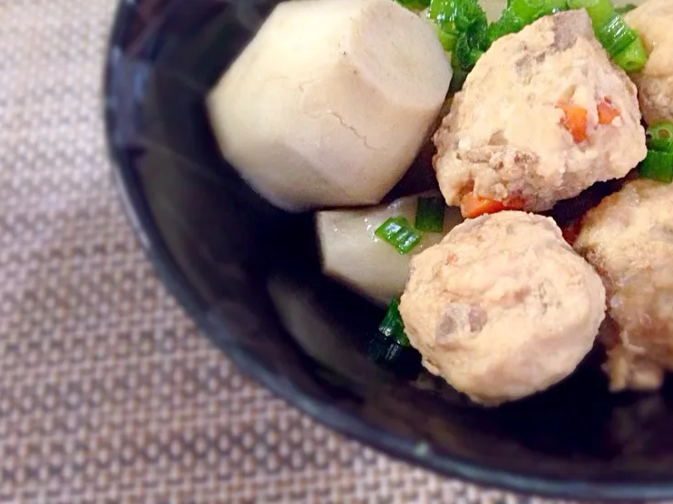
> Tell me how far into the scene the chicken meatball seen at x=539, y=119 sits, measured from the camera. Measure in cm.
20.2 centimetres
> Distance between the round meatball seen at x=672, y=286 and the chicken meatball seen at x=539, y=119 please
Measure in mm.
41 millimetres
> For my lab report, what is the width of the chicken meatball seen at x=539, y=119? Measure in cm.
3.8 centimetres
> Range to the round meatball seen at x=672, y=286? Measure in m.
0.210 metres
